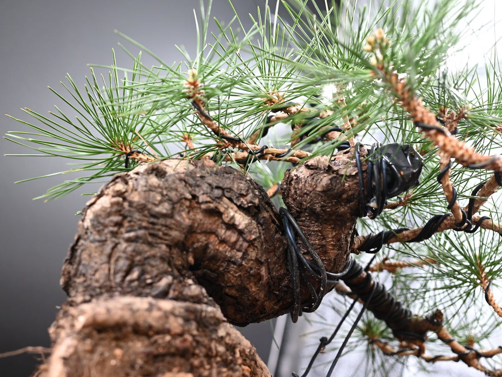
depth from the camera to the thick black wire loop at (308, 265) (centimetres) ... 23.1
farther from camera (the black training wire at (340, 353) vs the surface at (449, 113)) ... black training wire at (340, 353)
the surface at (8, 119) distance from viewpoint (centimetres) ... 35.8
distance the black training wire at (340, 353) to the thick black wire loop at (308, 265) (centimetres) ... 8.4
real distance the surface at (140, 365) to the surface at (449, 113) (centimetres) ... 17.8
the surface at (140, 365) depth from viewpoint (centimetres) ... 16.1
